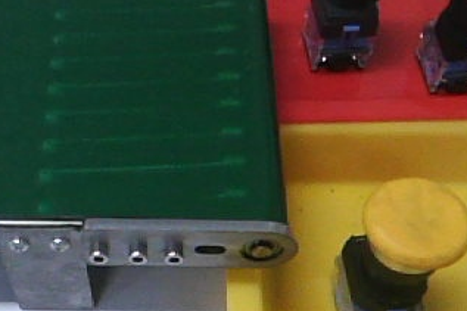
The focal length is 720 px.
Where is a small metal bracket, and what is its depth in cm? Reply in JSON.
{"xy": [44, 260], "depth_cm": 28.8}
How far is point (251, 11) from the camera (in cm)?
33.0
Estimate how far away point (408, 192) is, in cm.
26.6
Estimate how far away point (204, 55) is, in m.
0.315
